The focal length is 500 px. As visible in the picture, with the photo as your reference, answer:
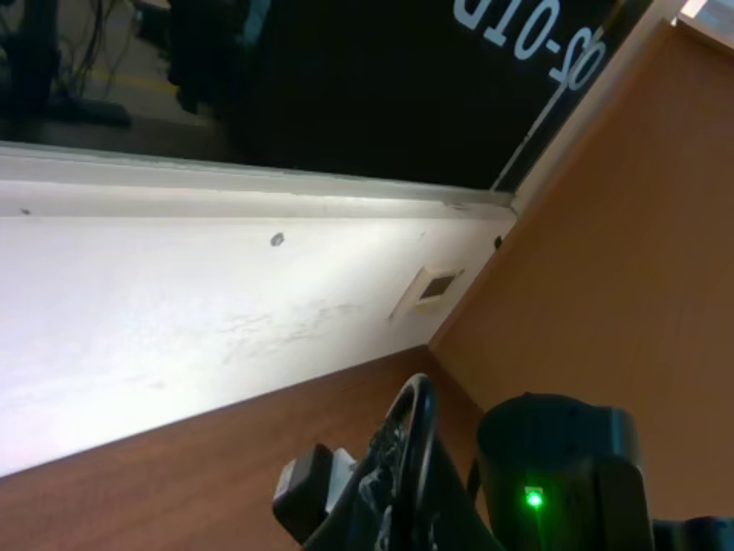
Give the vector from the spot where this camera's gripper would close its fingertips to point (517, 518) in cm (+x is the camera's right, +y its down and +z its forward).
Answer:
(5.1, 6.2, 9.6)

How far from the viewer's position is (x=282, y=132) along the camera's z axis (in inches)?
21.33

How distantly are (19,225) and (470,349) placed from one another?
0.858 metres

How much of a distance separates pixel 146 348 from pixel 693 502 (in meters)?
0.863

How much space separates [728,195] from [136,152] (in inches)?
32.01

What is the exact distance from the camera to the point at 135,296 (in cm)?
51.1

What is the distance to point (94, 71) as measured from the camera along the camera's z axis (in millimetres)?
401

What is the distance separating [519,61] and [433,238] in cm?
28.8

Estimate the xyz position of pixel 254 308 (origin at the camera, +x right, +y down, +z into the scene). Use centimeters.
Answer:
(-13.9, 4.1, 64.2)

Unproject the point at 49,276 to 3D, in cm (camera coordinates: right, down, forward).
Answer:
(-26.2, 0.1, 43.8)

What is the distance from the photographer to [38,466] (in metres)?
0.611

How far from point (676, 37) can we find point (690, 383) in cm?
57.5

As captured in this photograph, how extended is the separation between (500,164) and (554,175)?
5.59 inches

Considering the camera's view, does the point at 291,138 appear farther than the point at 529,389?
No

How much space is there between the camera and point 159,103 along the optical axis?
446 mm

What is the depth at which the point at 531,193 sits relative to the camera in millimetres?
959

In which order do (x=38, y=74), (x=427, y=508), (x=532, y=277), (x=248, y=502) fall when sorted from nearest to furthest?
(x=427, y=508), (x=38, y=74), (x=248, y=502), (x=532, y=277)

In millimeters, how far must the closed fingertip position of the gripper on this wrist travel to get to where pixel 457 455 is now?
895

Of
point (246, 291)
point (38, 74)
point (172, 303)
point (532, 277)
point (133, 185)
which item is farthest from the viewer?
point (532, 277)

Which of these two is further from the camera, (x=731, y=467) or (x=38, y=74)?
(x=731, y=467)

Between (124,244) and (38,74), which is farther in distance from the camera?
(124,244)

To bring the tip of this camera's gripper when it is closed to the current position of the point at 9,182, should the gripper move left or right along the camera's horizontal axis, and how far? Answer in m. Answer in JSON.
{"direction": "left", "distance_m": 0.257}

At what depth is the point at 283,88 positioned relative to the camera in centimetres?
50.6

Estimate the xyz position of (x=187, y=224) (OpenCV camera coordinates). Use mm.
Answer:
(-166, -48, 482)

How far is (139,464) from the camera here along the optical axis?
0.660 meters

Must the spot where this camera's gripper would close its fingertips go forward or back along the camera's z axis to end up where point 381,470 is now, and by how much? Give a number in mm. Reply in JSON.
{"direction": "back", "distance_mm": 21}

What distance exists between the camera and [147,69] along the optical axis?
42.3 cm
